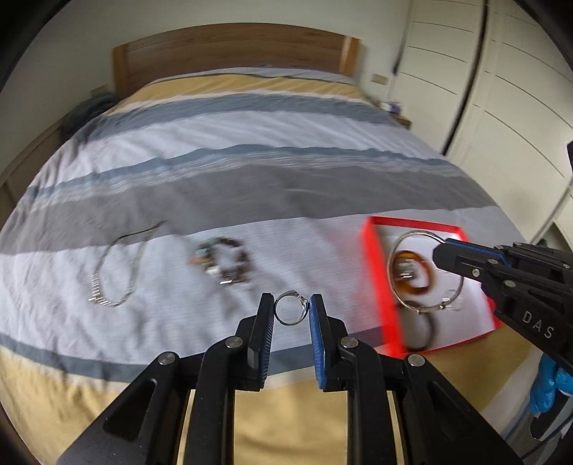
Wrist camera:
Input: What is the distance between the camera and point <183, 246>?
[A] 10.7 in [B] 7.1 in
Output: [A]
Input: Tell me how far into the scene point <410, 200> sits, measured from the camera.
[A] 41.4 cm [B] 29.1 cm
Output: [A]
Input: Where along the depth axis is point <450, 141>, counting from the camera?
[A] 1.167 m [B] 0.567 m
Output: [A]
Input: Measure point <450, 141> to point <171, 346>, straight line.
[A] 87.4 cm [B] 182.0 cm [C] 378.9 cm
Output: [B]
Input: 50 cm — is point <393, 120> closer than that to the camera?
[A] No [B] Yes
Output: [A]
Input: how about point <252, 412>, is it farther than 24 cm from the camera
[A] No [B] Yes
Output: [A]
